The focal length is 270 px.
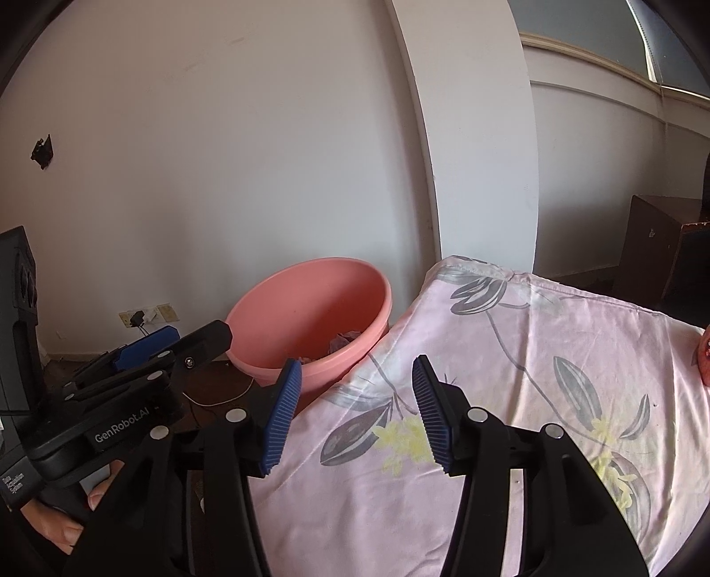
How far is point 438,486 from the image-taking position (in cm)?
16.2

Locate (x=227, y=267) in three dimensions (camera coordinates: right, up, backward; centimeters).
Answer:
(-41.6, 8.1, -81.2)

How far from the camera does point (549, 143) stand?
62.6cm

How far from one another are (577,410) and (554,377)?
4.4 cm

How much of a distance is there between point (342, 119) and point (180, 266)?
0.71 meters

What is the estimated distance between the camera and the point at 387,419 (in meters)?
0.22

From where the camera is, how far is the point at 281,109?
548 millimetres

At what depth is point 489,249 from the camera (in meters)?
0.62

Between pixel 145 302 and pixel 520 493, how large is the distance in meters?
1.29

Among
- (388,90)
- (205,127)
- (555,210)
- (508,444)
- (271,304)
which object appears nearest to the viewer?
(508,444)

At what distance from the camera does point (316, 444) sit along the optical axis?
0.21 metres

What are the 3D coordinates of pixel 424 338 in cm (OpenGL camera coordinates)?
(7.4, -5.0, -29.1)

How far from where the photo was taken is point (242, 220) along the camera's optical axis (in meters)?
0.72

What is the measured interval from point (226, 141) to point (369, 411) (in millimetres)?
718

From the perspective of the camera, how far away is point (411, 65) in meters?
0.40

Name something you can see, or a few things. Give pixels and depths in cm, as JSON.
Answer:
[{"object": "flowered cloth", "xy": [510, 400], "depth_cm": 20.6}]

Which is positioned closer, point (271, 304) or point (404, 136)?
point (271, 304)

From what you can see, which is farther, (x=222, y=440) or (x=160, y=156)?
(x=160, y=156)
